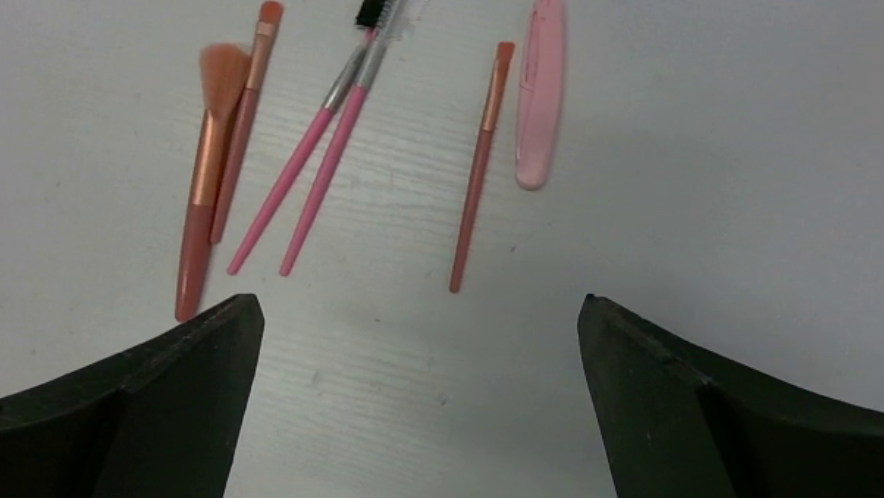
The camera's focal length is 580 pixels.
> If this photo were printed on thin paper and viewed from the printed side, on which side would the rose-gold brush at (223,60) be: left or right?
left
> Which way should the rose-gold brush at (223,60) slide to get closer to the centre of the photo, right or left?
right
